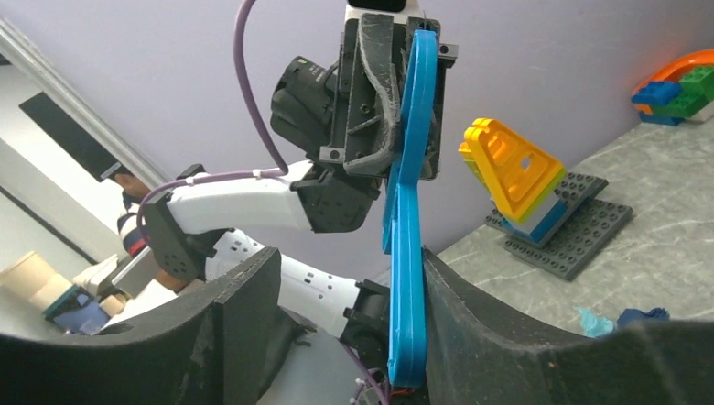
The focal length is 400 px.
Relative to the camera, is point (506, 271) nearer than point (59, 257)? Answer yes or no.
yes

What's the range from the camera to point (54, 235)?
288.7 cm

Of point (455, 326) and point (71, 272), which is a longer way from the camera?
point (71, 272)

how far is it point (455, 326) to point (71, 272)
345.2 cm

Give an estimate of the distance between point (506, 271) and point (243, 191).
40.4 cm

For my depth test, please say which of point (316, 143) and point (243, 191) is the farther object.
point (243, 191)

